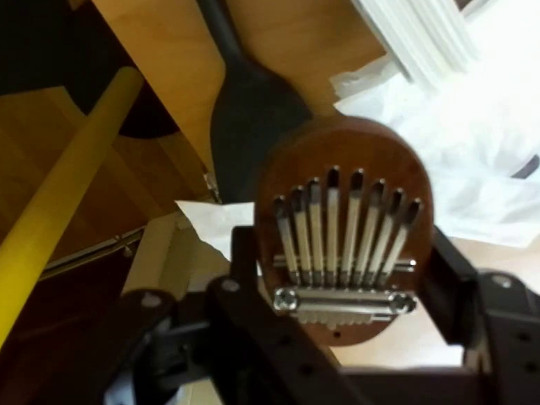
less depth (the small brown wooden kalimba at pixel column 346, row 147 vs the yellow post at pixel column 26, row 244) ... The small brown wooden kalimba.
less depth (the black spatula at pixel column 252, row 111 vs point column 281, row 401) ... Point column 281, row 401.
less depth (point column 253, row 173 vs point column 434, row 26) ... Point column 434, row 26.
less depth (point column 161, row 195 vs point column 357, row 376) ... Point column 357, row 376.
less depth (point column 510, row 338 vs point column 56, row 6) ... Point column 510, row 338.
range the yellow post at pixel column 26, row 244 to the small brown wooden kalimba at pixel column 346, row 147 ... 0.53 m.
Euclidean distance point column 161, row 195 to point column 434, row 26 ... 1.26 m.
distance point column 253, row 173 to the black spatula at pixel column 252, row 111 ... 0.05 m.
